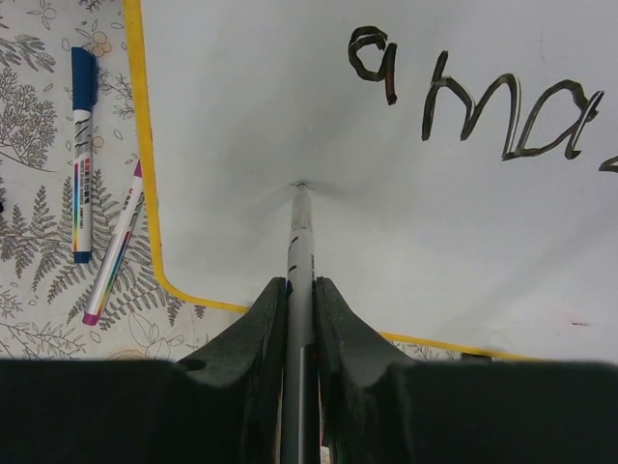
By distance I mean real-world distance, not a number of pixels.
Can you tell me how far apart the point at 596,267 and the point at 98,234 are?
0.950 ft

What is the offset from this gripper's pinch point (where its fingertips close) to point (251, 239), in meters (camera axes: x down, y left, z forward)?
(-0.016, 0.026, 0.061)

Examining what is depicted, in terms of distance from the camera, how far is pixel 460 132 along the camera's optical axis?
16.0 centimetres

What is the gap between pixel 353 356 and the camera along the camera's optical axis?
80mm

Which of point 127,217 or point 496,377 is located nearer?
point 496,377

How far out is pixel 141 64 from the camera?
0.491 feet

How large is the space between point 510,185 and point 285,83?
0.10 meters

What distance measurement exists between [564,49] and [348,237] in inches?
4.41

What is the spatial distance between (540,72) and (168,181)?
0.497 ft

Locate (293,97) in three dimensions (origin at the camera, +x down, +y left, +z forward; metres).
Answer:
(-0.050, 0.006, 0.155)

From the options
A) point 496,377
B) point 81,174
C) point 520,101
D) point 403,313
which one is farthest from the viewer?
point 81,174

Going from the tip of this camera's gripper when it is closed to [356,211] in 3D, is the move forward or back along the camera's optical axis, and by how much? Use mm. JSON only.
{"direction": "forward", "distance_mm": 42}

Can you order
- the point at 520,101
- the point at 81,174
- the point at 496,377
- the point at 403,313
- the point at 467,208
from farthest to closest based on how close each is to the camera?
1. the point at 81,174
2. the point at 403,313
3. the point at 467,208
4. the point at 520,101
5. the point at 496,377

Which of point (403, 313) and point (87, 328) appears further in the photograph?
point (87, 328)

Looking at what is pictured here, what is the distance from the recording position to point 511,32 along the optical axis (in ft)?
0.44

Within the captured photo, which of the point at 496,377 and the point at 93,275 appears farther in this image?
the point at 93,275

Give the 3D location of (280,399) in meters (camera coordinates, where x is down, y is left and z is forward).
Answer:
(0.040, 0.007, 0.099)

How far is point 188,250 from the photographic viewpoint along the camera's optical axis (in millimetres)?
220

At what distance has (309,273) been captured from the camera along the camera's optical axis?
143mm

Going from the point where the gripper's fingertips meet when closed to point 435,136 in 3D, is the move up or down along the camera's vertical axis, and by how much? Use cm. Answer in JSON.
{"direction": "up", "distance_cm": 5.7}

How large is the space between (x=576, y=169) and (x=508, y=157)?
2.9 centimetres

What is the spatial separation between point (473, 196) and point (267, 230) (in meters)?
0.10

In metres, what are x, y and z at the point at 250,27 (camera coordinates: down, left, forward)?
(-0.068, 0.019, 0.138)

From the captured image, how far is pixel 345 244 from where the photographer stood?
207 mm

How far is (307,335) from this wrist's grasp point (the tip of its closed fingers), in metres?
0.04

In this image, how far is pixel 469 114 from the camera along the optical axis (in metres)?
0.15

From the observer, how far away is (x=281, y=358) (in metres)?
0.10
